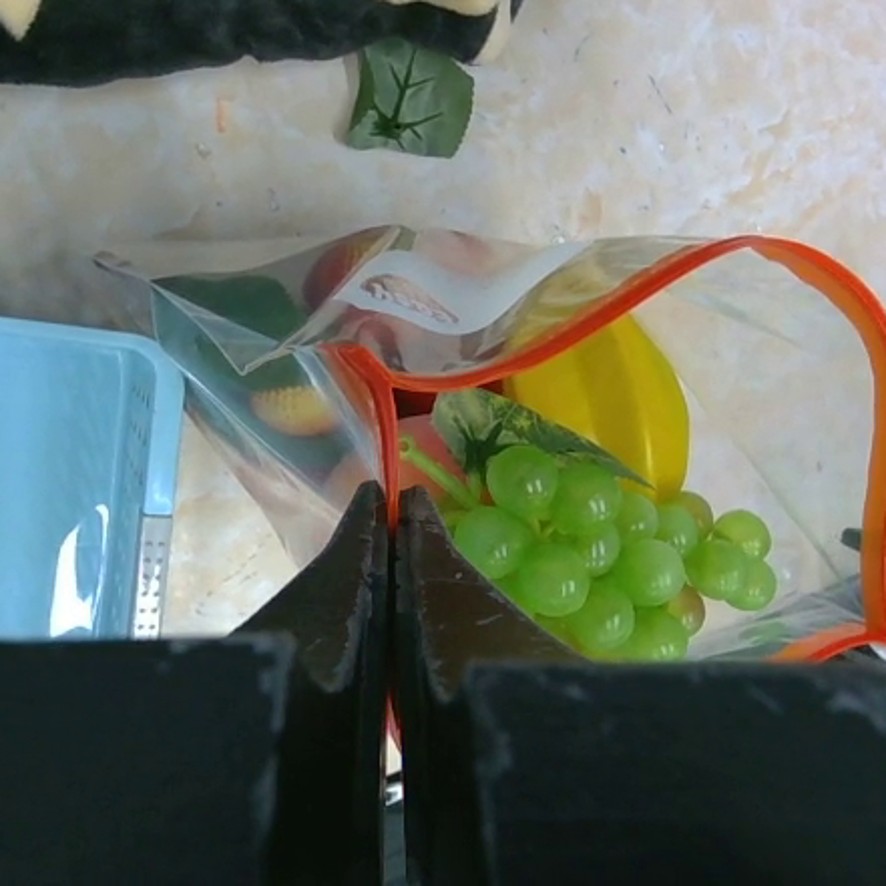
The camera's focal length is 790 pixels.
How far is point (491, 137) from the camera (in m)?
0.40
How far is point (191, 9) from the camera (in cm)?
28.0
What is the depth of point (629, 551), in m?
0.20
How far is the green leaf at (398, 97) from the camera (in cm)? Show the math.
Real size ≈ 5.6 cm
Opposite edges: (358, 90), (471, 110)
Size in pixels = √((471 − 358)² + (110 − 90)²) = 115 px
Distance = focal length × real size ÷ size in pixels = 790 × 5.6 ÷ 115 = 38.5 cm
